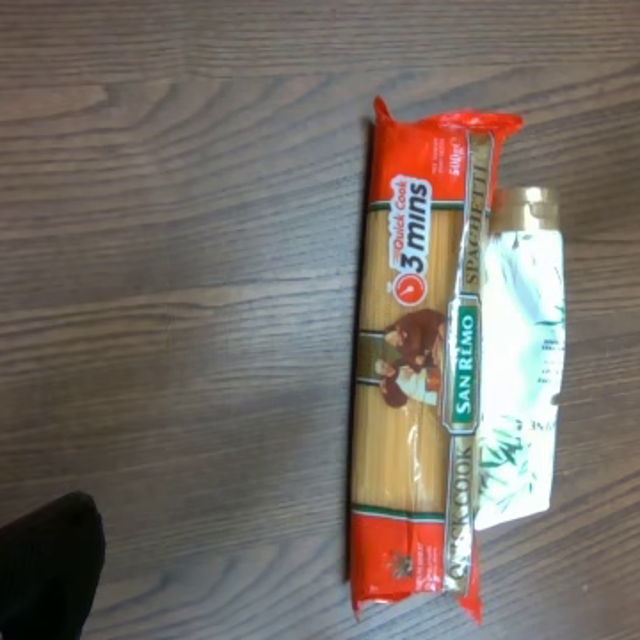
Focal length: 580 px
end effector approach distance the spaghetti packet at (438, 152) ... 11 in
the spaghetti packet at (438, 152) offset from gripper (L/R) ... right by 1 in
